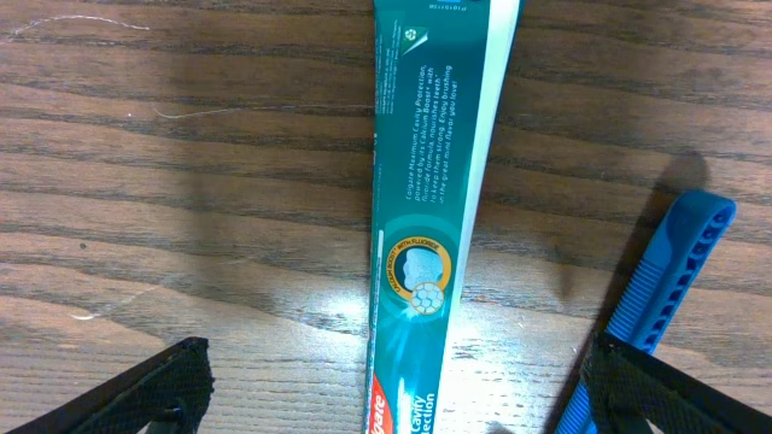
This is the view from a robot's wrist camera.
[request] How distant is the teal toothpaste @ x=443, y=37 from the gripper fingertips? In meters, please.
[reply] Distance is 0.074 m.
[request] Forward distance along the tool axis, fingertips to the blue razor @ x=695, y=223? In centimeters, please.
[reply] 1.0 cm more.
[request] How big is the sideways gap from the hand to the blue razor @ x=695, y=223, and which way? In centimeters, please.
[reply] Around 7.2 cm right.
